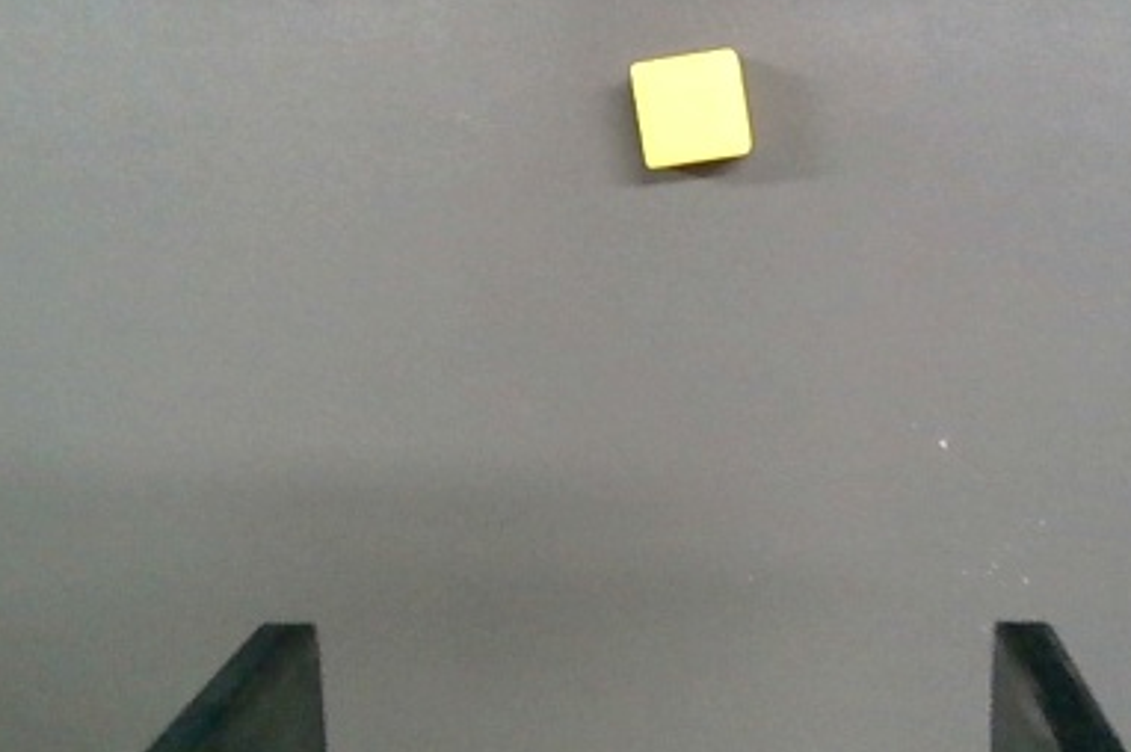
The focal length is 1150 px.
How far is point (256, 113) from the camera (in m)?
0.60
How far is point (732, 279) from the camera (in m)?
0.59
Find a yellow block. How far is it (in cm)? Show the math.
Location: (691, 99)
Endpoints: (636, 117), (745, 100)
Apparent span = √((745 - 636)² + (117 - 100)²) = 110 px
True span ≈ 5.2 cm
Depth = focal length × true span / apparent span = 1150 × 5.2 / 110 = 54.4 cm
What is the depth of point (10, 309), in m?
0.62
